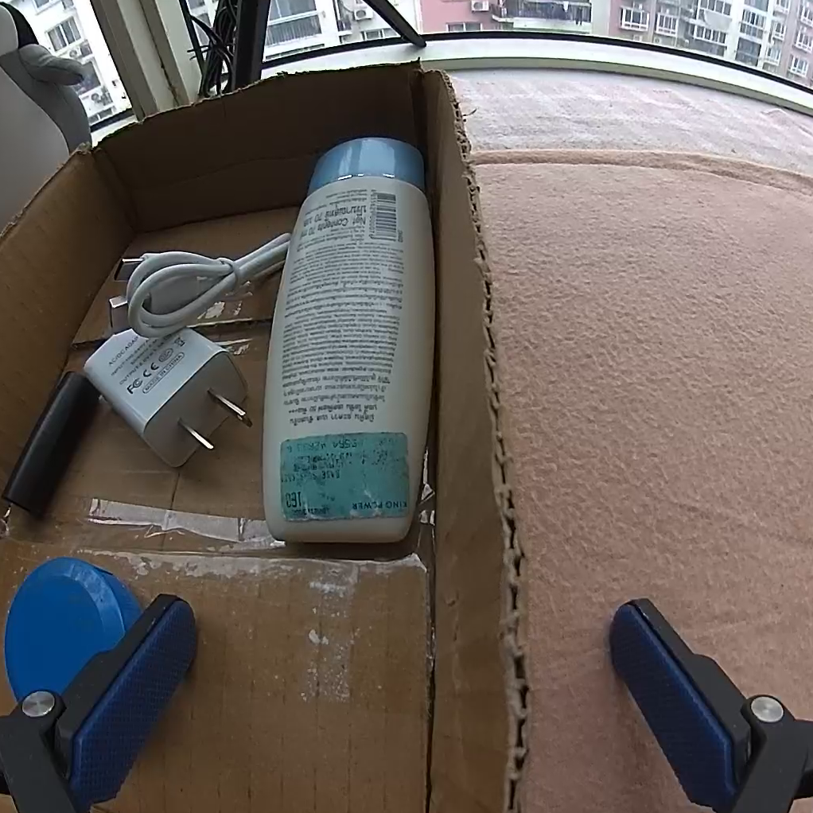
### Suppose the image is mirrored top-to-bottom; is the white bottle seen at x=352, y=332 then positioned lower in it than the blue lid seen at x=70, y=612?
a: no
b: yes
b

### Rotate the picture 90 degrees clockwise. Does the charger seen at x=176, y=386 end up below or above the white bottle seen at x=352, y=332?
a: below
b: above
b

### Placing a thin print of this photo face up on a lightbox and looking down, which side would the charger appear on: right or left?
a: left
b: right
a

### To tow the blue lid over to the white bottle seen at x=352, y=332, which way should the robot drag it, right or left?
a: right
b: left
a

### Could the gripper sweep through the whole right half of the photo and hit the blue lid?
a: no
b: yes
a

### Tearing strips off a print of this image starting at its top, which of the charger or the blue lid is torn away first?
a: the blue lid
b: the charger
b

